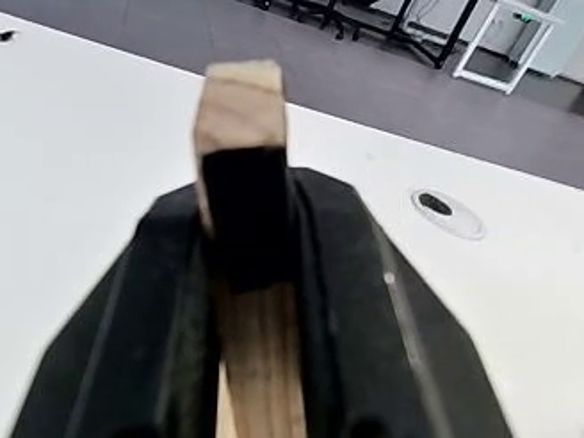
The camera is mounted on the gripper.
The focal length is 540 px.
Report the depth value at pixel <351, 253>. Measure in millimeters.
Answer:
71 millimeters
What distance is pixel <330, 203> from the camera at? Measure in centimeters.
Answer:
7.8 centimeters
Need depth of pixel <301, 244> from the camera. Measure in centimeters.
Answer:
7.3 centimeters
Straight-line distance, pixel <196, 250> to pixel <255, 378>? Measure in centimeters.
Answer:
2.8 centimeters
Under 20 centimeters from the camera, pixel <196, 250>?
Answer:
yes
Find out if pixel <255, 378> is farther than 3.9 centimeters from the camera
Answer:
yes
